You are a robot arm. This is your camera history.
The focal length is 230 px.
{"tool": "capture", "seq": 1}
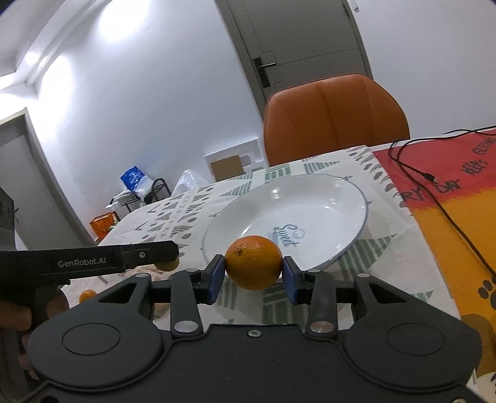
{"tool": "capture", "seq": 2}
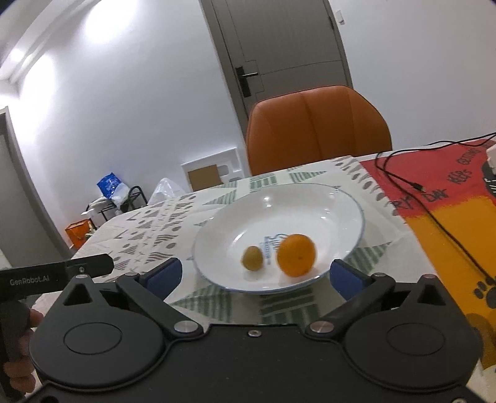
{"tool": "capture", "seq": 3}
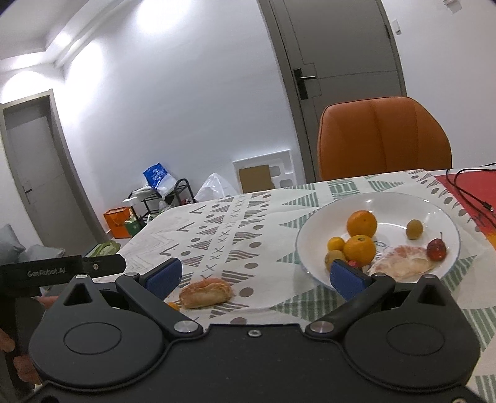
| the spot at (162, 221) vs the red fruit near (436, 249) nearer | red fruit near (436, 249) |
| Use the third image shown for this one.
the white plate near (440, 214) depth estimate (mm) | 229 |
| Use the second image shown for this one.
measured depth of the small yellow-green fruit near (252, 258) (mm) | 249 |
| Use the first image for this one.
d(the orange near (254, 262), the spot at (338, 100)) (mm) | 708 |
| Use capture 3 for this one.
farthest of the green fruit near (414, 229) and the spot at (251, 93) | spot at (251, 93) |
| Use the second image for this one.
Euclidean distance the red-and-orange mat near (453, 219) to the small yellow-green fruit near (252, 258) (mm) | 273 |
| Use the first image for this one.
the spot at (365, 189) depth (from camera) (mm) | 312 |
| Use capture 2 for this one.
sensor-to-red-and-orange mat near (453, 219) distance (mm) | 224 |
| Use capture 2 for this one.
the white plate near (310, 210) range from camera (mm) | 317 |
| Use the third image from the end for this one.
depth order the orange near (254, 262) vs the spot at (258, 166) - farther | spot at (258, 166) |
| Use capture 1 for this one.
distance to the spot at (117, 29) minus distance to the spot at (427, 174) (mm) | 993 |
